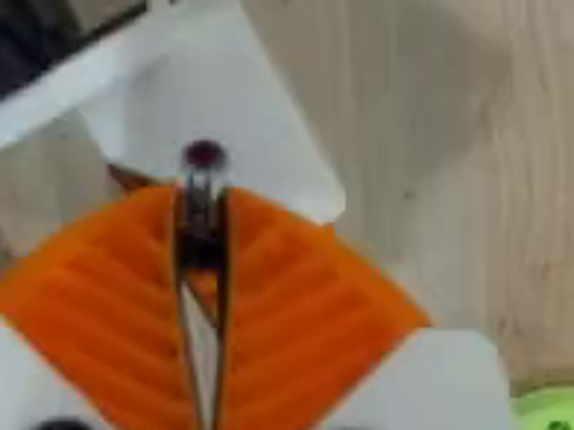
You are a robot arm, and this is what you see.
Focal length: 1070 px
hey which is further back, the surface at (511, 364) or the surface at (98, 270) surface at (511, 364)
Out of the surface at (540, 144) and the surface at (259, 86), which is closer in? surface at (259, 86)
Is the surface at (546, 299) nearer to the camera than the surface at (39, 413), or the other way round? surface at (39, 413)
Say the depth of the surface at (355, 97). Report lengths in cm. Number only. 40.1
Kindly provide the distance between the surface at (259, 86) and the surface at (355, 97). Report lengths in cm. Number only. 18.5
